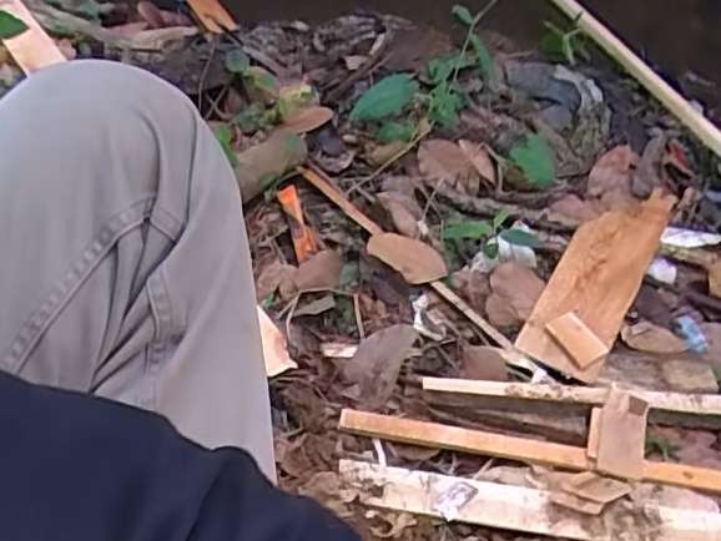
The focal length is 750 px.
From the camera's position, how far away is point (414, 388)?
0.867 metres

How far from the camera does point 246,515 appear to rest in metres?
0.217

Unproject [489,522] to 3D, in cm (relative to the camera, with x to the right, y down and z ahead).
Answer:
(13.0, 25.5, 75.3)

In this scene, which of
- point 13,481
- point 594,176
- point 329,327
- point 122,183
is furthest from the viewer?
point 594,176

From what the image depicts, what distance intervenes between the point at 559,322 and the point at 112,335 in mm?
680

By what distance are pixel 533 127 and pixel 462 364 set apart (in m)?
0.401

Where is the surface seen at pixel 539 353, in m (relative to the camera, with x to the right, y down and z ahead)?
(0.218, 0.101, 0.911)

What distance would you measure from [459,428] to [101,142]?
0.601m

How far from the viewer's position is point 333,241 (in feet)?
3.225

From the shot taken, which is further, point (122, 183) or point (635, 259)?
point (635, 259)

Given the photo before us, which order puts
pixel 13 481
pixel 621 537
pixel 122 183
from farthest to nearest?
pixel 621 537 > pixel 122 183 > pixel 13 481

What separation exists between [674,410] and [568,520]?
0.674 ft

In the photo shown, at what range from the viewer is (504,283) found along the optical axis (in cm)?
96.3

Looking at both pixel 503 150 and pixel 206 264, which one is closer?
pixel 206 264

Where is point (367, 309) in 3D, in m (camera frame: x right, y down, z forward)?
(0.009, 0.050, 0.948)

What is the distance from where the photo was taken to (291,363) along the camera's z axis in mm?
801

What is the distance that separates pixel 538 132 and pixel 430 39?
269 millimetres

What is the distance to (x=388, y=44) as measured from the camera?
123.0cm

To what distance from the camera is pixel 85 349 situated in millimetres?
344

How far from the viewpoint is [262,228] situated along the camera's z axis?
979 mm

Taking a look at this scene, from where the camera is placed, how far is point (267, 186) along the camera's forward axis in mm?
1008

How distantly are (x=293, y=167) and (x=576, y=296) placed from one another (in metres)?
0.417
